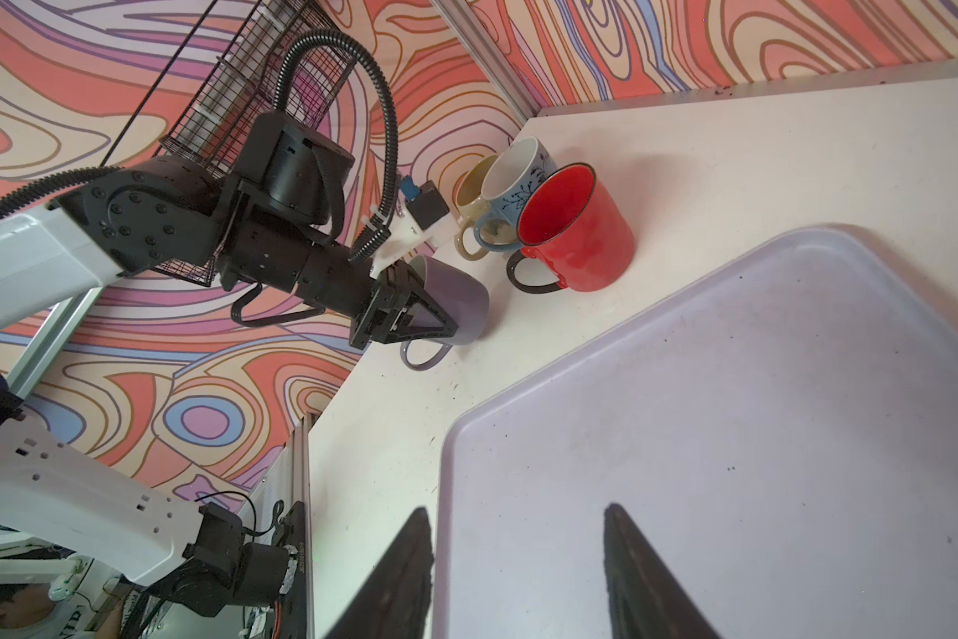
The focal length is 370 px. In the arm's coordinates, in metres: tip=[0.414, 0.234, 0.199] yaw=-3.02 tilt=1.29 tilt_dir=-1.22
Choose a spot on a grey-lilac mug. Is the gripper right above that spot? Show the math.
Grey-lilac mug: at (459, 292)
Where the gripper would land: (718, 603)
Error right in the picture ≈ -0.154 m
Error up in the picture ≈ 0.266 m
Picture right, in the arm's axes = (cos(yaw), sin(yaw)) = (cos(-3.02), sin(-3.02)) = (-0.993, -0.121)
Picture up, in the arm's axes = (-sin(yaw), cos(yaw)) = (0.121, -0.993)
Move = error right · picture right + error up · picture up = -0.154 · (-0.993, -0.121) + 0.266 · (0.121, -0.993) = (0.185, -0.246) m
Goal = tip + move = (0.414, 0.234) + (0.185, -0.246) = (0.599, -0.012) m
Length of the move = √(0.185² + (-0.246)²) = 0.308 m
Lined up (within 0.02 m)? 0.308 ≥ 0.02, so no
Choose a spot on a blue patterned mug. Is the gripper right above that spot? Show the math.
Blue patterned mug: at (522, 168)
Where the gripper would land: (718, 603)
Error right in the picture ≈ -0.045 m
Error up in the picture ≈ 0.357 m
Picture right, in the arm's axes = (cos(yaw), sin(yaw)) = (cos(-3.02), sin(-3.02)) = (-0.993, -0.121)
Picture up, in the arm's axes = (-sin(yaw), cos(yaw)) = (0.121, -0.993)
Move = error right · picture right + error up · picture up = -0.045 · (-0.993, -0.121) + 0.357 · (0.121, -0.993) = (0.088, -0.349) m
Goal = tip + move = (0.414, 0.234) + (0.088, -0.349) = (0.502, -0.115) m
Length of the move = √(0.088² + (-0.349)²) = 0.360 m
Lined up (within 0.02 m)? 0.360 ≥ 0.02, so no
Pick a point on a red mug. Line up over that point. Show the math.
Red mug: at (573, 232)
Where the gripper would land: (718, 603)
Error right in the picture ≈ -0.009 m
Error up in the picture ≈ 0.234 m
Picture right, in the arm's axes = (cos(yaw), sin(yaw)) = (cos(-3.02), sin(-3.02)) = (-0.993, -0.121)
Picture up, in the arm's axes = (-sin(yaw), cos(yaw)) = (0.121, -0.993)
Move = error right · picture right + error up · picture up = -0.009 · (-0.993, -0.121) + 0.234 · (0.121, -0.993) = (0.037, -0.231) m
Goal = tip + move = (0.414, 0.234) + (0.037, -0.231) = (0.451, 0.003) m
Length of the move = √(0.037² + (-0.231)²) = 0.234 m
Already lined up (within 0.02 m)? 0.234 ≥ 0.02, so no
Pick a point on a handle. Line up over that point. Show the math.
Handle: at (518, 257)
Where the gripper would land: (718, 603)
Error right in the picture ≈ -0.069 m
Error up in the picture ≈ 0.250 m
Picture right, in the arm's axes = (cos(yaw), sin(yaw)) = (cos(-3.02), sin(-3.02)) = (-0.993, -0.121)
Picture up, in the arm's axes = (-sin(yaw), cos(yaw)) = (0.121, -0.993)
Move = error right · picture right + error up · picture up = -0.069 · (-0.993, -0.121) + 0.250 · (0.121, -0.993) = (0.099, -0.240) m
Goal = tip + move = (0.414, 0.234) + (0.099, -0.240) = (0.513, -0.006) m
Length of the move = √(0.099² + (-0.240)²) = 0.260 m
Already lined up (within 0.02 m)? 0.260 ≥ 0.02, so no
